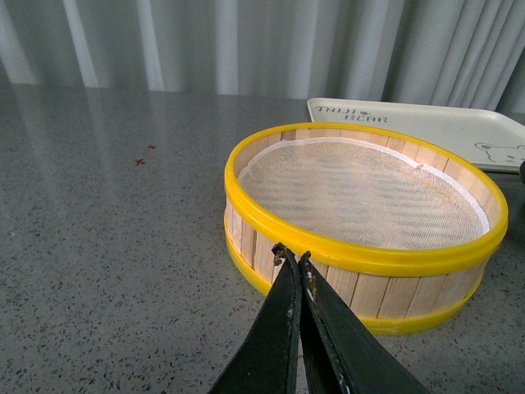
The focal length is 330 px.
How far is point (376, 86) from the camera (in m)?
0.687
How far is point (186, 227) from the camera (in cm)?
29.8
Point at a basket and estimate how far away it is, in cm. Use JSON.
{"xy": [402, 290], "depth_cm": 19.3}
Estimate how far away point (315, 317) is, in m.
0.074
